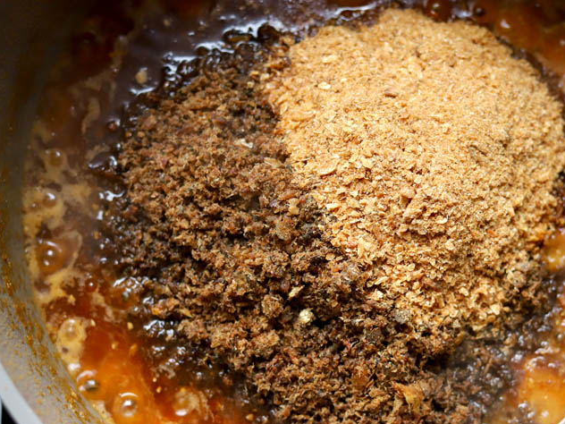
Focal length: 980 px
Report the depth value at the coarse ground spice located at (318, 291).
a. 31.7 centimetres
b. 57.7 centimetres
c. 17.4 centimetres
a
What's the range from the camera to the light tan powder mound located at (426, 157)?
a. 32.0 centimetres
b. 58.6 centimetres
a
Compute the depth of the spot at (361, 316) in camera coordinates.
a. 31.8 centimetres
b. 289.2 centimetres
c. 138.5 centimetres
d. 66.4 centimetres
a
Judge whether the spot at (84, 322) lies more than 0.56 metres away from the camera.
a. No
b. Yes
a
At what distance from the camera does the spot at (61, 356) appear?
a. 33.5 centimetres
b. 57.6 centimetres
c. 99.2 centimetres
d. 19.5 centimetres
a
